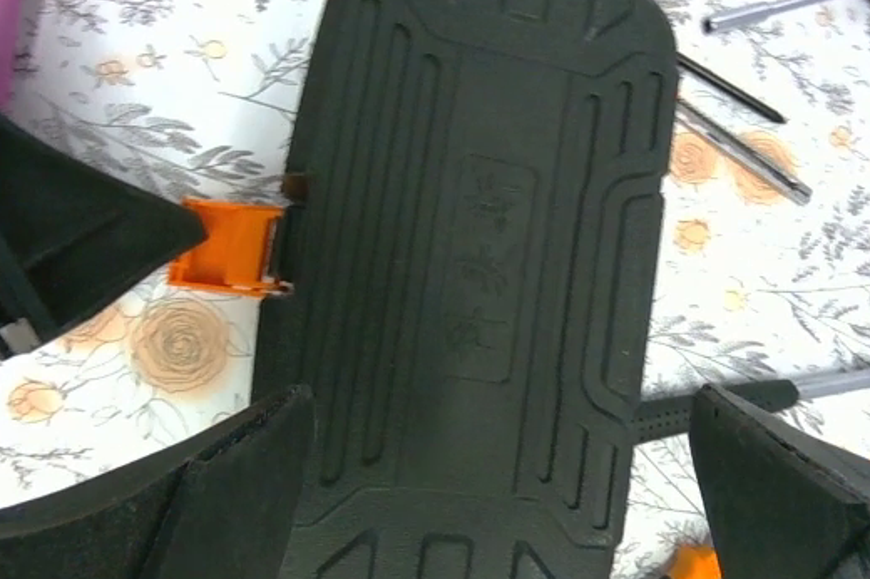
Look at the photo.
- remaining stroke from the gripper tips to the pink cloth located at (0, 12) (centimetres): 15.5
- the orange latch located at (231, 261) fingertip range (centimetres): 15.6
- the pink cloth side-to-side offset relative to the gripper (centimetres; use signs: + is right): -18.3
- the black tool case located at (484, 136) L-R distance from jaws (centimetres; use signs: + is right): -0.6
